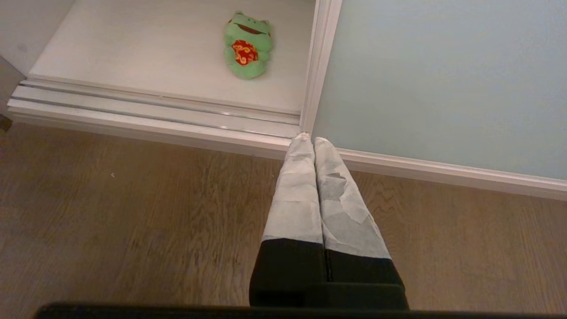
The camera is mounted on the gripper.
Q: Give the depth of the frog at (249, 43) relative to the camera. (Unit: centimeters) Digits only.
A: 71
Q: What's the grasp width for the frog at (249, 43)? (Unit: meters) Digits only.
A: 0.12
